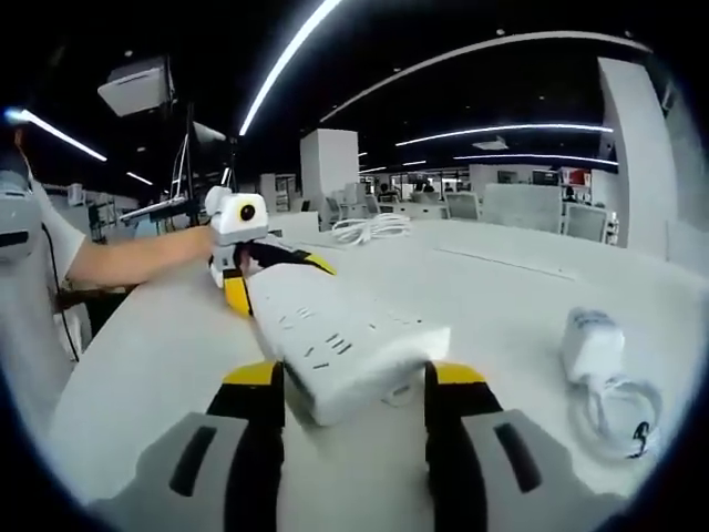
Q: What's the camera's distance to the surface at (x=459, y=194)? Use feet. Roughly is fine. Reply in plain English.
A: Maybe 7ft.
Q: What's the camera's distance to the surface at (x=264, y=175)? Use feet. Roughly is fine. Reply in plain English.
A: Maybe 16ft.
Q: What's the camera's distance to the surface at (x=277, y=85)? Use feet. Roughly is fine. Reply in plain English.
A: Maybe 9ft.
